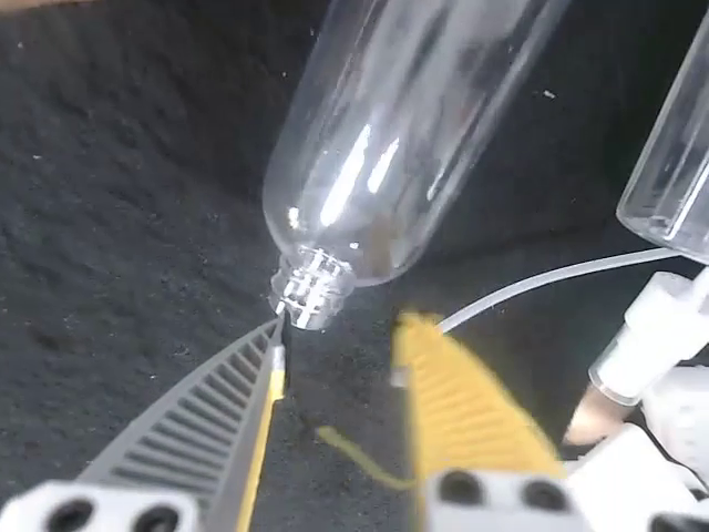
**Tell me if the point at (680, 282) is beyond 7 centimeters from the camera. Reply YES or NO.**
YES

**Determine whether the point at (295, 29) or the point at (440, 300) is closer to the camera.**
point at (295, 29)

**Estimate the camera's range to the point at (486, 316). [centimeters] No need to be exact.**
16

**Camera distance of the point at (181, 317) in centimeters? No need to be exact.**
16

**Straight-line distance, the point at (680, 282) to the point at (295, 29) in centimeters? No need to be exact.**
14

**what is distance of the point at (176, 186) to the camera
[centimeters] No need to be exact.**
15

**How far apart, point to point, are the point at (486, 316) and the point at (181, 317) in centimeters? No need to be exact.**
10

